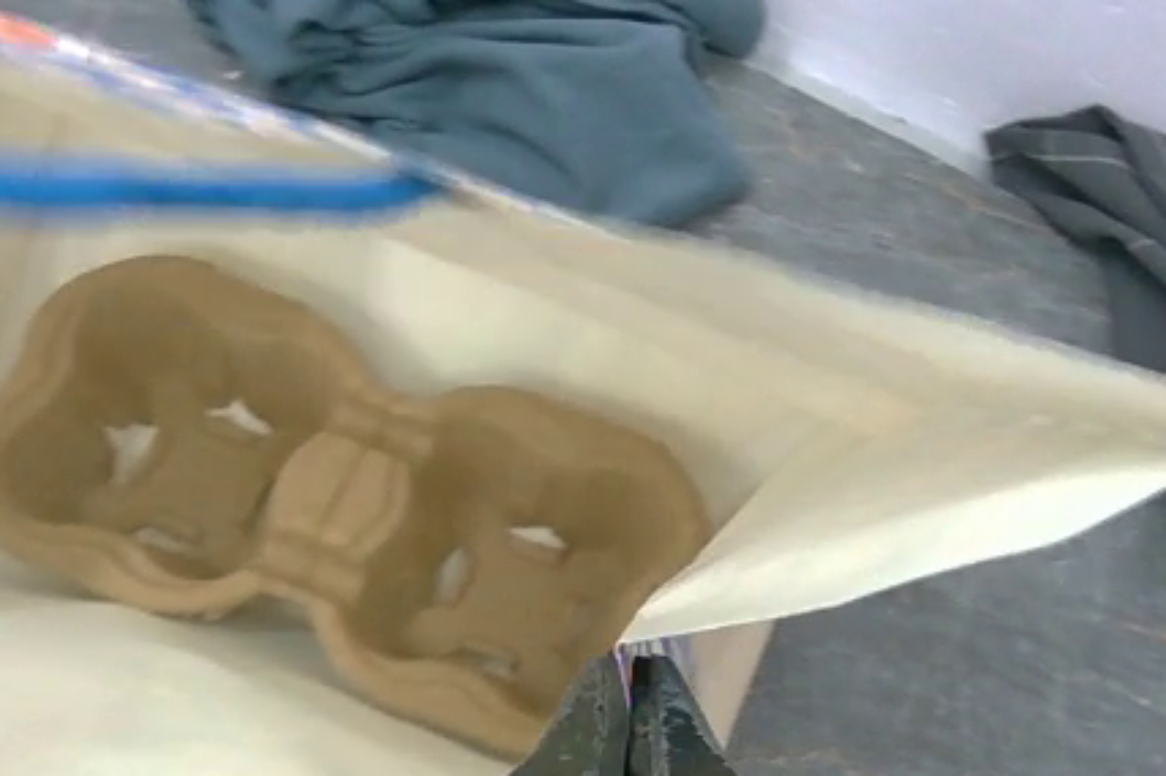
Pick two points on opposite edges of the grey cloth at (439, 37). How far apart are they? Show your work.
True span ≈ 21.7 cm
Edge pixels: (194, 12), (695, 63)
Apparent span = √((695 - 194)² + (63 - 12)²) = 504 px
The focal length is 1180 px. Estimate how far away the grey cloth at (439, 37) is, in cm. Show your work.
Distance from the camera = focal length · true span / apparent span = 1180 · 21.7 / 504 = 50.8 cm
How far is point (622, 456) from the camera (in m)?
0.318
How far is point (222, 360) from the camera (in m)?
0.335
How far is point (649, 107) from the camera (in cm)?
47.8
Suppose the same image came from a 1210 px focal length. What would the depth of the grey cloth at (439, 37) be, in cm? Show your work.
Distance from the camera = focal length · true span / apparent span = 1210 · 21.7 / 504 = 52.1 cm
